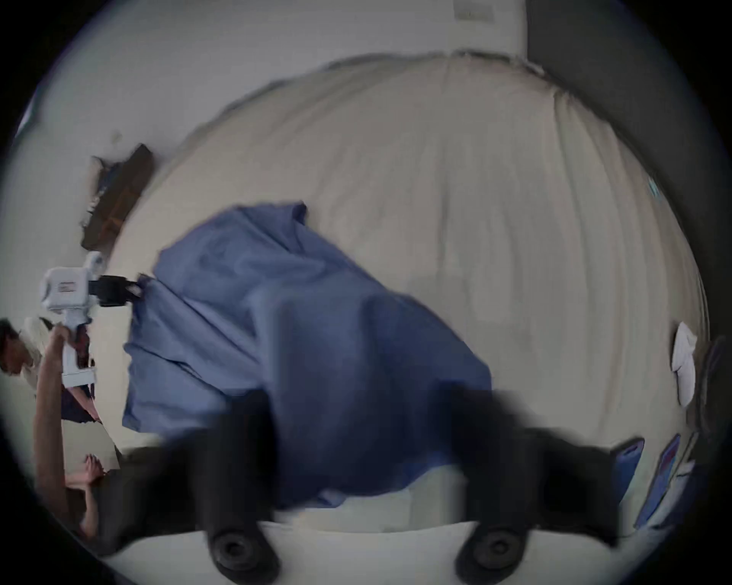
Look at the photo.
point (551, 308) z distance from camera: 14.2cm
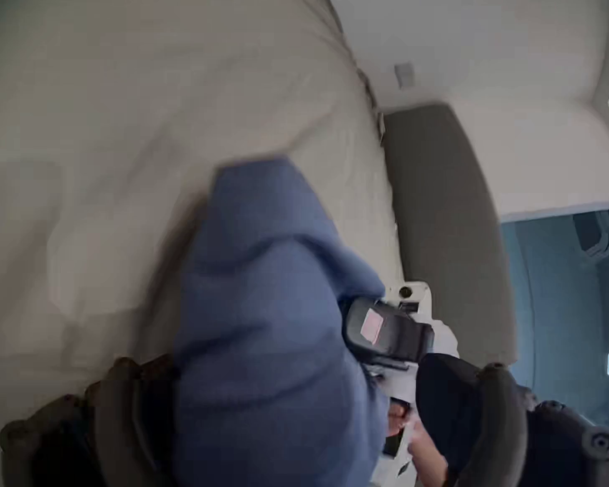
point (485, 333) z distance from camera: 70.7cm
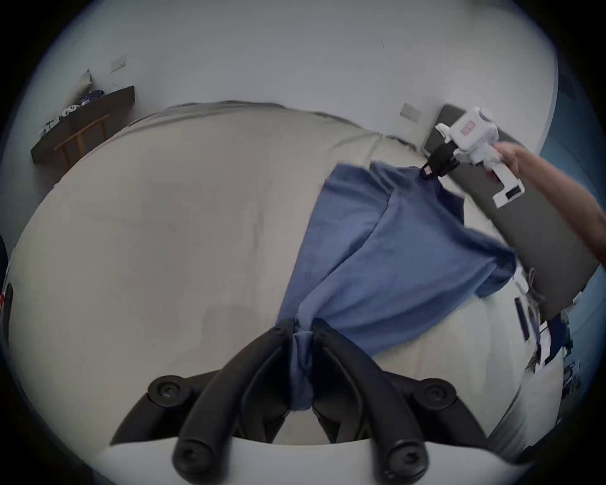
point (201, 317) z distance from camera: 14.2cm
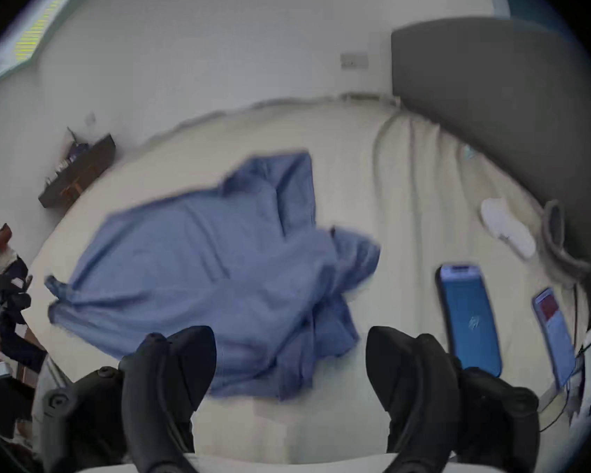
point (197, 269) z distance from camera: 26.8cm
